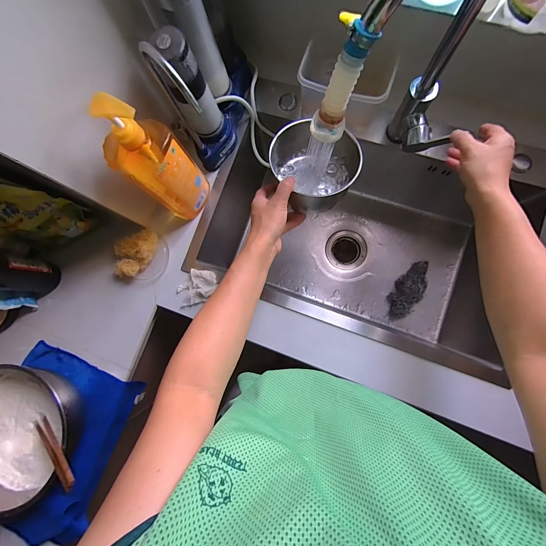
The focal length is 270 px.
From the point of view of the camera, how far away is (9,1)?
10.27 inches

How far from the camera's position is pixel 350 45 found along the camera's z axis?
26.8 centimetres

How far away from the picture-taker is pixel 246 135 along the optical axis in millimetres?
592

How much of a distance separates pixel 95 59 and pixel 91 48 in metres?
0.011

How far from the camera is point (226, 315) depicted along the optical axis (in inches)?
12.87

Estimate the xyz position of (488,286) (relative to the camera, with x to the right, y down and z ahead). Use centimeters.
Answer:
(26.1, 1.6, 32.3)

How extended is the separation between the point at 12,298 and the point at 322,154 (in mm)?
647

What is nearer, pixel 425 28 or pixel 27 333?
pixel 425 28

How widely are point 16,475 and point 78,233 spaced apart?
0.456 m

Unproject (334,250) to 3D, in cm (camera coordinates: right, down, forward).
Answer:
(17.1, -6.2, 75.0)

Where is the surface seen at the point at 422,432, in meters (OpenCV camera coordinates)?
(0.155, 0.167, 0.278)

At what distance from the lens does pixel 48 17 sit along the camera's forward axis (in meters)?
0.293

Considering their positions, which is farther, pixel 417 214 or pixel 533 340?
pixel 417 214

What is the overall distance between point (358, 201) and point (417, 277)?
10.15 inches

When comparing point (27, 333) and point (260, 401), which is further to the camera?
point (27, 333)

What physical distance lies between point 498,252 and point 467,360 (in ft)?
0.789

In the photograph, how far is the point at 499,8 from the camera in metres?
0.405

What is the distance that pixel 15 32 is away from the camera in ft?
0.893

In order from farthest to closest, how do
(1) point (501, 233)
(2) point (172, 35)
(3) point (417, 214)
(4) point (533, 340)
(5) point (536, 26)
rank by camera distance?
(3) point (417, 214) → (5) point (536, 26) → (2) point (172, 35) → (1) point (501, 233) → (4) point (533, 340)

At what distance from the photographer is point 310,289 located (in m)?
0.727

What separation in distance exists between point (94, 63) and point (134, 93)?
0.088 m

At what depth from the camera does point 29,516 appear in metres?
0.529

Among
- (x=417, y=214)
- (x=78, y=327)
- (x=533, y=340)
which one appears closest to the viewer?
(x=533, y=340)
